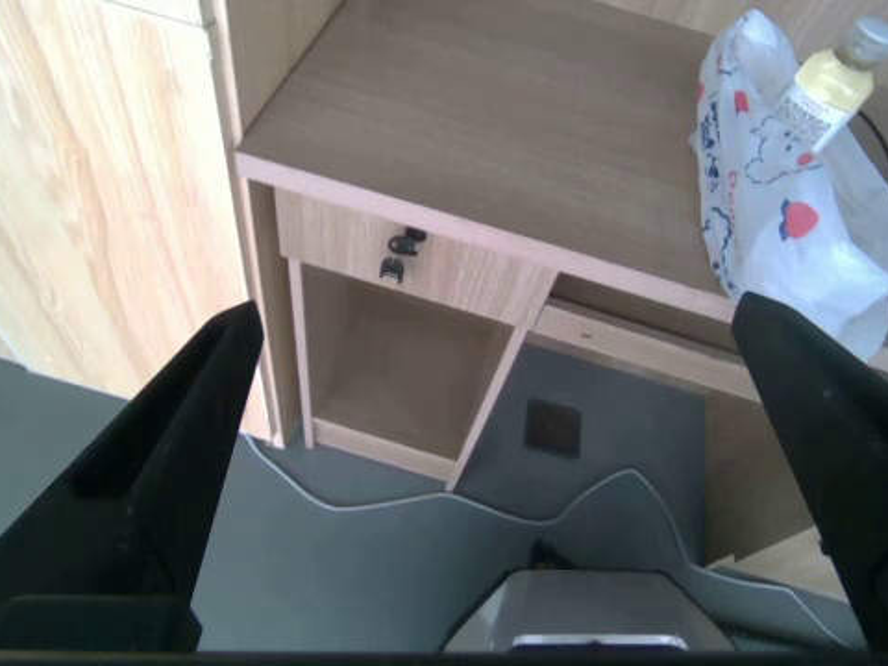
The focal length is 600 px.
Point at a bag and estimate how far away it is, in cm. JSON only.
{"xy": [761, 185], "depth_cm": 46.9}
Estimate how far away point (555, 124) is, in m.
0.640
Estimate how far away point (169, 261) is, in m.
0.691
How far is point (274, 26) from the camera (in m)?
0.545
